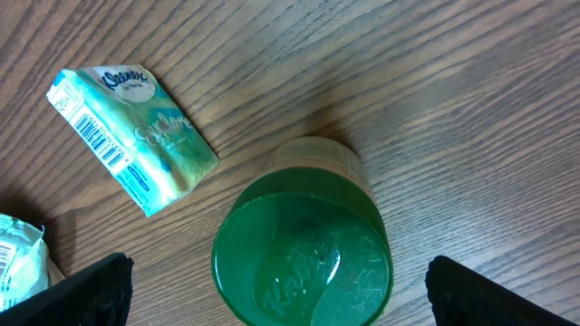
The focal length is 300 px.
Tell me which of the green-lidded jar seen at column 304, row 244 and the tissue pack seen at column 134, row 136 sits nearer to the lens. green-lidded jar
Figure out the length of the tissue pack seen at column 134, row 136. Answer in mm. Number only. 75
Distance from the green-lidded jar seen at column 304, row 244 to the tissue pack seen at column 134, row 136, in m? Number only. 0.094
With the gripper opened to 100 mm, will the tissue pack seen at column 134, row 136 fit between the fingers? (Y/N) Y.
